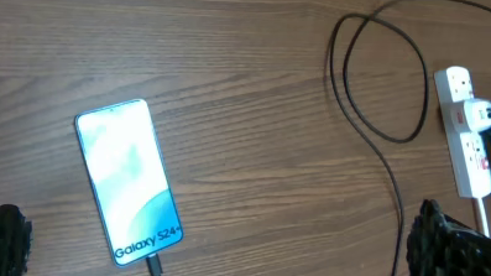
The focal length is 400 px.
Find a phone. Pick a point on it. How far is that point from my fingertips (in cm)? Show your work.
Where the fingertips would meet: at (222, 228), depth ≈ 9.5 cm
Phone: at (119, 142), depth ≈ 41.8 cm
Forward = object depth − fingertip depth = 41.8 − 9.5 = 32.3 cm
Right of the fingertips ≈ -11.0 cm
Down from the fingertips ≈ 2.5 cm
Distance = √(forward² + right² + down²) = √(32.3² + (-11.0)² + 2.5²) = 34.2 cm
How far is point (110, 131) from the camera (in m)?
0.42
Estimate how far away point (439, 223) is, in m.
0.09
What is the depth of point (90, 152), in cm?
40.5
